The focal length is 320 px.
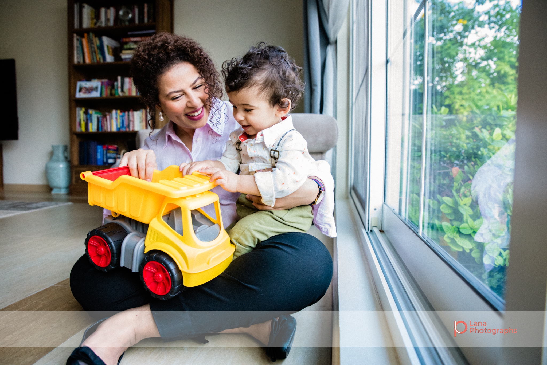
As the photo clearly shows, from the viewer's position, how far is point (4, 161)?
4.36m

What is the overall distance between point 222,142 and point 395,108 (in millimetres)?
652

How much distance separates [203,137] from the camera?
1.15 m

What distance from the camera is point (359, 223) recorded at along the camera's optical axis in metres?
1.49

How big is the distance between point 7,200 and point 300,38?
3592 mm

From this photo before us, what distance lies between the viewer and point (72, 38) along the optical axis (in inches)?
144

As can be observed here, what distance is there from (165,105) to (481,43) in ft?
2.78

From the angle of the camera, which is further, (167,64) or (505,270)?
(167,64)

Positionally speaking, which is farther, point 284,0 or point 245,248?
point 284,0

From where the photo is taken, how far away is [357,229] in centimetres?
144

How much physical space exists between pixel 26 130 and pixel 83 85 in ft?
4.16

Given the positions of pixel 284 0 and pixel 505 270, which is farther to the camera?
pixel 284 0

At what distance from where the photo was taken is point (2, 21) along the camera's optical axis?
4.20m

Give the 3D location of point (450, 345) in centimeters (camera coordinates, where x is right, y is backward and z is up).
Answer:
(27, -49, -25)

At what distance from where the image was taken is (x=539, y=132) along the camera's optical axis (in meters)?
0.28

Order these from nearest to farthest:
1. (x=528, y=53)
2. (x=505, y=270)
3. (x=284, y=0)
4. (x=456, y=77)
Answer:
(x=528, y=53) < (x=505, y=270) < (x=456, y=77) < (x=284, y=0)

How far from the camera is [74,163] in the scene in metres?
3.85

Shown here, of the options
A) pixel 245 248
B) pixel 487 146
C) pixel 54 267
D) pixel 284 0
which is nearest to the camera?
pixel 487 146

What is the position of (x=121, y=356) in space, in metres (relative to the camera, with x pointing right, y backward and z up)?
(-0.33, -0.70, -0.38)

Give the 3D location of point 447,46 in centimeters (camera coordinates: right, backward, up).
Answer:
(37, -67, 29)

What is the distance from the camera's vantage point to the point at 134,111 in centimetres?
375

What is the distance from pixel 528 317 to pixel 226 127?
1.03 meters

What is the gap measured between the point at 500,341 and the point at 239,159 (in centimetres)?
78
